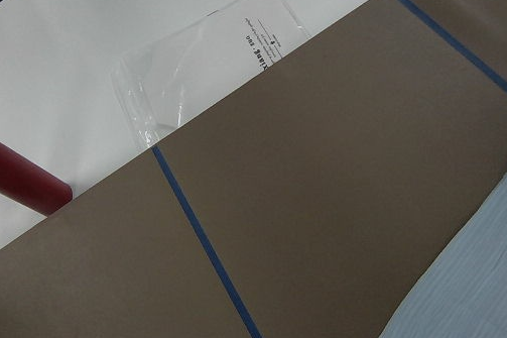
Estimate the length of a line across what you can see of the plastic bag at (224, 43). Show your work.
Actual span ≈ 34.4 cm
Endpoints: (125, 109), (286, 4)
Apparent span = √((286 - 125)² + (109 - 4)²) = 192 px
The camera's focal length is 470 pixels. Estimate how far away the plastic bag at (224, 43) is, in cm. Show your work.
Depth = focal length · actual span / apparent span = 470 · 34.4 / 192 = 84.2 cm
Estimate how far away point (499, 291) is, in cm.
46.7
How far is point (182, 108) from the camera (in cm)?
80.7
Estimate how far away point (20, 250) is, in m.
0.652
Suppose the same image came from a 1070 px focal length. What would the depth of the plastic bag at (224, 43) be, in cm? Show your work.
Depth = focal length · actual span / apparent span = 1070 · 34.4 / 192 = 191.7 cm
